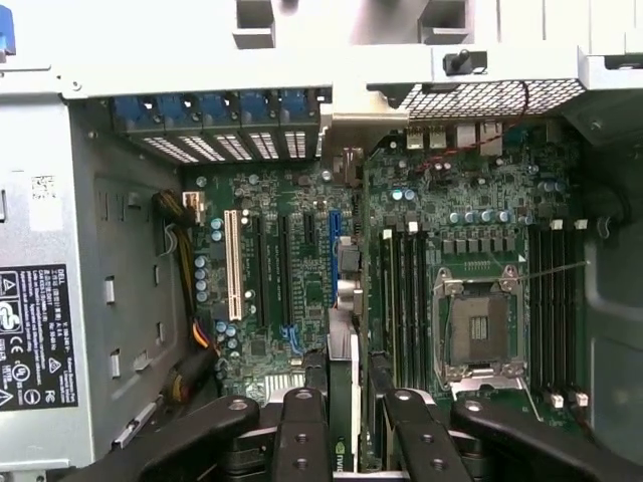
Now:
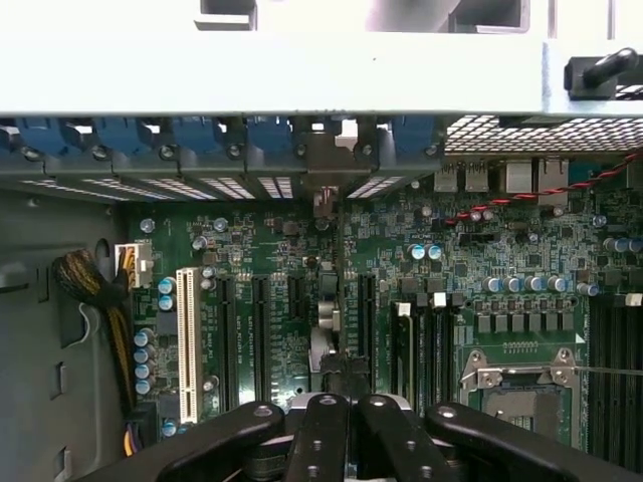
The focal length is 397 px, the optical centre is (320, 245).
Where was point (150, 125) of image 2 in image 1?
[225, 99]
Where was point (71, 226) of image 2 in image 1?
[158, 176]
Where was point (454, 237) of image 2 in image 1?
[424, 184]
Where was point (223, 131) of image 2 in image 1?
[266, 101]
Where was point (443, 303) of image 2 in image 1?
[415, 229]
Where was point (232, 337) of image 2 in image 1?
[264, 261]
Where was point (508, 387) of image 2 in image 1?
[468, 294]
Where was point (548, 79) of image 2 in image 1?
[433, 65]
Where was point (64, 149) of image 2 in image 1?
[179, 114]
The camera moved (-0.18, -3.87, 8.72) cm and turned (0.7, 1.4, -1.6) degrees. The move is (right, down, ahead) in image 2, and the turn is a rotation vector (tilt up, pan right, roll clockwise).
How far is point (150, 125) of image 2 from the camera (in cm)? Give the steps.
In image 1: (225, 99)
Lens distortion: small
Without the rotation = (225, 99) rotated by (-0.7, -1.4, 1.6) degrees = (219, 101)
Parallax in x = 219 - 150 = 69 px
Pixels from centre = 219 - 320 = -101 px
Depth = (focal length * move right - pixels from centre * move ahead) / parallax = (397 * (-0.18) - (-101) * 8.72) / 69 = (-71.46 - (-880.72)) / 69 = 809.26 / 69 = 11.7 cm
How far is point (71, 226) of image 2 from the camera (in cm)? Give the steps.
In image 1: (158, 176)
Lens distortion: small
Without the rotation = (158, 176) rotated by (-0.7, -1.4, 1.6) degrees = (149, 176)
Parallax in x = 149 - 71 = 78 px
Pixels from centre = 149 - 320 = -171 px
Depth = (focal length * move right - pixels from centre * move ahead) / parallax = (397 * (-0.18) - (-171) * 8.72) / 78 = (-71.46 - (-1491.12)) / 78 = 1419.66 / 78 = 18.2 cm
